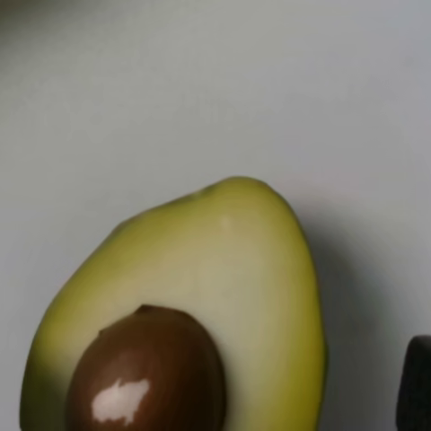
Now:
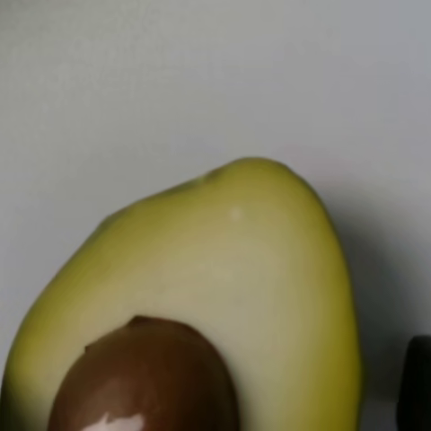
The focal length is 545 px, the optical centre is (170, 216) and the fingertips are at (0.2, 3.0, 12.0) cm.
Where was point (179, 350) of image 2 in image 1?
[178, 331]
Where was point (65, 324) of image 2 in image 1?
[83, 312]
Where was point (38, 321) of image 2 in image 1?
[59, 309]
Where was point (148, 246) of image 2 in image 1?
[153, 248]
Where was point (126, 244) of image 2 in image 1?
[135, 246]
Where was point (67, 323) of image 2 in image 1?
[84, 311]
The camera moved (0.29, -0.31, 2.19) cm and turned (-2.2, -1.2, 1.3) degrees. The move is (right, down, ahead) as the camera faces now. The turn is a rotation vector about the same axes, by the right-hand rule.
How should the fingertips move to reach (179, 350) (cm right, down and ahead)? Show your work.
Match in image 1: (178, 331)
Lens distortion: small
Corrected for the turn = (178, 331) rotated by (2.2, 1.2, -1.3) degrees = (192, 309)
Parallax in y = 309 - 350 = -41 px
Pixels from centre = 309 - 216 = 93 px
Depth = (focal length * move down - pixels from centre * move ahead) / parallax = (545 * (-0.31) - 93 * 2.19) / (-41) = (-168.95 - 203.67) / (-41) = -372.62 / (-41) = 9.1 cm
Right of the camera = (x - centre x) * depth / focal length = (179 - 170) * 9.1 / 545 = 0.2 cm
Down from the camera = (y - centre y) * depth / focal length = (350 - 216) * 9.1 / 545 = 2.2 cm
Offset = (right, down, depth) - fingertips = (0.2, 2.2, 9.1) - (0.2, 3.0, 12.0) = (0.0, -0.8, -2.9) cm
Is that point where the fingertips would close? no
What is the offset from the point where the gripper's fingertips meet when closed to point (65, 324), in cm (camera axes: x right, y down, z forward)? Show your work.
Match in image 1: (83, 312)
Lens distortion: small
Corrected for the turn = (83, 312) rotated by (2.2, 1.2, -1.3) degrees = (97, 292)
Parallax in x = 97 - 65 = 32 px
Pixels from centre = 97 - 170 = -73 px
Depth = (focal length * move right - pixels from centre * move ahead) / parallax = (545 * 0.29 - (-73) * 2.19) / 32 = (158.05 - (-159.87)) / 32 = 317.92 / 32 = 9.9 cm
Right of the camera = (x - centre x) * depth / focal length = (65 - 170) * 9.9 / 545 = -1.9 cm
Down from the camera = (y - centre y) * depth / focal length = (324 - 216) * 9.9 / 545 = 2.0 cm
Offset = (right, down, depth) - fingertips = (-1.9, 2.0, 9.9) - (0.2, 3.0, 12.0) = (-2.1, -1.0, -2.1) cm
Is that point where the fingertips would close? maybe
